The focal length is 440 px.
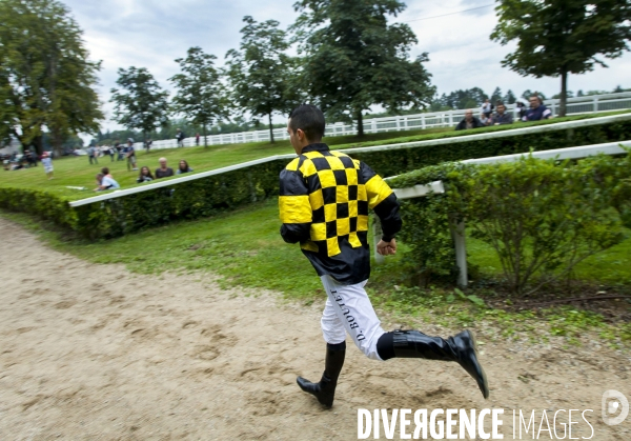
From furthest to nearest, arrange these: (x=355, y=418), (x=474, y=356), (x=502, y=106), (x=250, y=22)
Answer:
(x=250, y=22)
(x=502, y=106)
(x=355, y=418)
(x=474, y=356)

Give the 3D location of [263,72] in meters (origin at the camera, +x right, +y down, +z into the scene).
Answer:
(-2.91, -8.29, 24.41)

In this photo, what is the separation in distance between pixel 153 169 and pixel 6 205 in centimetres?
749

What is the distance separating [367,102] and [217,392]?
1986cm

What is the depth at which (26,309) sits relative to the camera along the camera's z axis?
5.79 meters

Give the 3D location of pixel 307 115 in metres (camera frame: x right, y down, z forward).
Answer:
(-0.05, -0.69, 2.86)

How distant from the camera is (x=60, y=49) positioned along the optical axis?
36.0 m

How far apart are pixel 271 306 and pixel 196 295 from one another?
4.14 feet

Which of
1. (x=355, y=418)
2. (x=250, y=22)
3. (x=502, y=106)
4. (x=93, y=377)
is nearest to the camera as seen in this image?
(x=355, y=418)

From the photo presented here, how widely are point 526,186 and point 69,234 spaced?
10.1 metres

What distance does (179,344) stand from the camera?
4.36 metres

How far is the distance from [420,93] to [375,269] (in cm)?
1903

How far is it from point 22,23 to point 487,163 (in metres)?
40.7

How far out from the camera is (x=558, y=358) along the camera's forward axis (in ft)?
11.3

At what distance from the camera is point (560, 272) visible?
4336 mm

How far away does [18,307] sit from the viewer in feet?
19.3

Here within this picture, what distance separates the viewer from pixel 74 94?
121ft

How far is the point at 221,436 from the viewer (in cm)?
289

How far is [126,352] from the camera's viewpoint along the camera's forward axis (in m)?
4.29

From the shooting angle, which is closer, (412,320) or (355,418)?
(355,418)

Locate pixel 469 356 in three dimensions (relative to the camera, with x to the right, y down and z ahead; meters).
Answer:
(0.87, 0.77, 2.47)

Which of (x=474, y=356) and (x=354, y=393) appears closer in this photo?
(x=474, y=356)

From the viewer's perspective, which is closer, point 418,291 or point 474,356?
point 474,356
